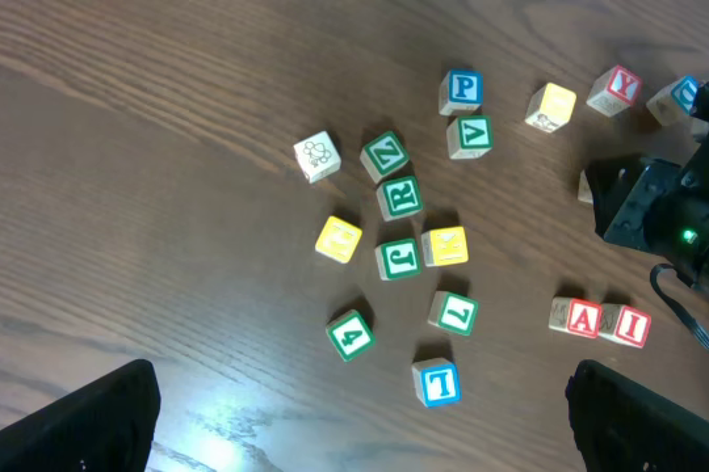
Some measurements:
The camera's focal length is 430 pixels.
To be level with the yellow cube at pixel (340,235), the gripper must still advance 24.4 cm.
The side-to-side move that centers the gripper on the red-edged block at pixel (626,323) is 23.4 cm to the right.
To grasp the yellow cube at pixel (340,235), the jaws have to slide left.
